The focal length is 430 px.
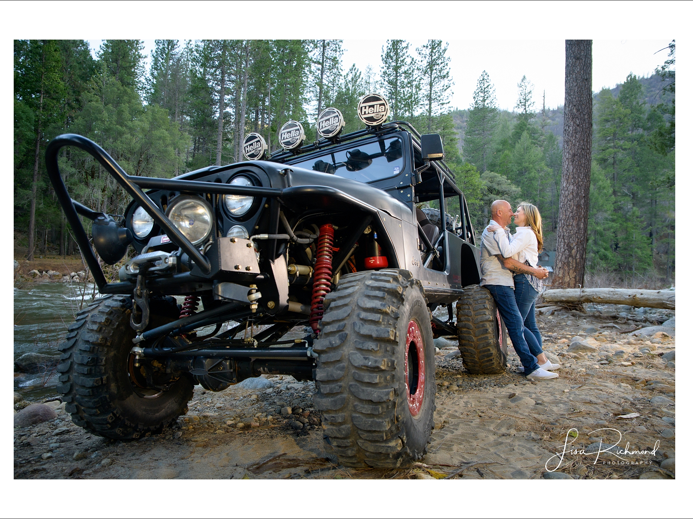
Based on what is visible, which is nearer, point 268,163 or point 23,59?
point 268,163

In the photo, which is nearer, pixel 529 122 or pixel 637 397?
pixel 637 397

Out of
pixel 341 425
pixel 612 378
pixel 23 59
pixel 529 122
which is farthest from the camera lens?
pixel 529 122

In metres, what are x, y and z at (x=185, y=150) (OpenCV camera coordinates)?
(-10.49, -7.08, 28.08)

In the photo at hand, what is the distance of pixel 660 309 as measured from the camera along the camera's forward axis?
8.25m

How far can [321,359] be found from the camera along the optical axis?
7.03ft

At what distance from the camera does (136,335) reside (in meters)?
2.97

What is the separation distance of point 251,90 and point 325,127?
61.0 feet

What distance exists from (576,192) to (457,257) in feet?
19.8

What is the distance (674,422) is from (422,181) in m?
2.94

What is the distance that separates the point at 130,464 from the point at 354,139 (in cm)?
341

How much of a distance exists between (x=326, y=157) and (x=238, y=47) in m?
13.5

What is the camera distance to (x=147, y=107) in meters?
22.1

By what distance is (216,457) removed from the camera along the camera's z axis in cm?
271

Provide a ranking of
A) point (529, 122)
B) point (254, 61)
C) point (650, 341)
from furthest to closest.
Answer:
point (529, 122) > point (254, 61) > point (650, 341)

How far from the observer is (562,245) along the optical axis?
377 inches

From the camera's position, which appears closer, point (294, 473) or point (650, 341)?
point (294, 473)

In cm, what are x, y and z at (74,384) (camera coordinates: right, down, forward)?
(-175, 81, 278)

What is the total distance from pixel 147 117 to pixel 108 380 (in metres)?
20.9

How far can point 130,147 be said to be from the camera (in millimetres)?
17599

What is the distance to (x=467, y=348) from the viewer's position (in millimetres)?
4831

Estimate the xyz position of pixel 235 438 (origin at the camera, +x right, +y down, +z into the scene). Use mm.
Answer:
(-791, 1270, 3069)

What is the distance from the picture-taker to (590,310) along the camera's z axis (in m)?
9.15
